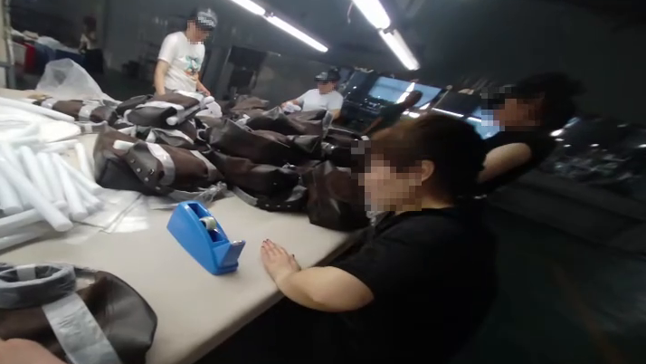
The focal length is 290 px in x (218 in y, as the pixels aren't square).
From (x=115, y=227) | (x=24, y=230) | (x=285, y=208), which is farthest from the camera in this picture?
(x=285, y=208)

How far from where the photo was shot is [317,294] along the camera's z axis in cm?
39.5

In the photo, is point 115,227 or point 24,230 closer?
point 24,230

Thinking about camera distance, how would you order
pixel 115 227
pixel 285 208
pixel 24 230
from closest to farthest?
pixel 24 230 < pixel 115 227 < pixel 285 208

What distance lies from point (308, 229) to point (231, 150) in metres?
0.446

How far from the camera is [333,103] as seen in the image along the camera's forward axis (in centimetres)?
330.7

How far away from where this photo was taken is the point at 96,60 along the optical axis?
6294 millimetres

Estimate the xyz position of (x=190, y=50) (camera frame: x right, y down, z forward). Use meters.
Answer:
(-0.964, -1.304, 2.219)

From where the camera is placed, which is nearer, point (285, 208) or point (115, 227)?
point (115, 227)

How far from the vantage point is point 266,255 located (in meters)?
0.653

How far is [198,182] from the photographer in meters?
0.850

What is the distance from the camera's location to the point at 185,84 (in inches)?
90.46

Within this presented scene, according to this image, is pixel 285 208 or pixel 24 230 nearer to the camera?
pixel 24 230

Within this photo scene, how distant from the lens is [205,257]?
53.3cm

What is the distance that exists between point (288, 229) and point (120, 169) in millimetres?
550

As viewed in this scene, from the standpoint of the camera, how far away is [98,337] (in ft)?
0.736

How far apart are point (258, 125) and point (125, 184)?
3.338ft

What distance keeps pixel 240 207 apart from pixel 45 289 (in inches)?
26.22

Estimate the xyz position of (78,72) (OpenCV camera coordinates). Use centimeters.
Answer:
(-120.7, -77.7, 130.7)

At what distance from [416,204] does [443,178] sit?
79mm

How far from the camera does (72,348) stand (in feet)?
0.662

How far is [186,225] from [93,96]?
4.713ft

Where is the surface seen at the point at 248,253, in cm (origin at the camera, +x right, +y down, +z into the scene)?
(-16.7, 22.7, 67.3)
